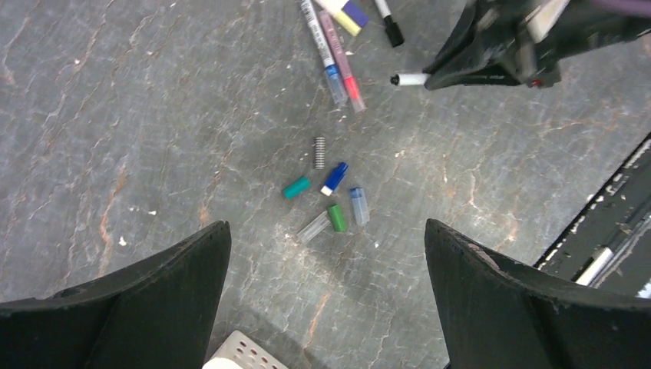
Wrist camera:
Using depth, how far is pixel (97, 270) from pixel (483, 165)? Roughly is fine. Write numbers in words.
forty-six centimetres
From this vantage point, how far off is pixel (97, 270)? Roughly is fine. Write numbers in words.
thirty-seven centimetres
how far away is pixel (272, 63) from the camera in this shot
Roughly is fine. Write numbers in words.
thirty-seven centimetres
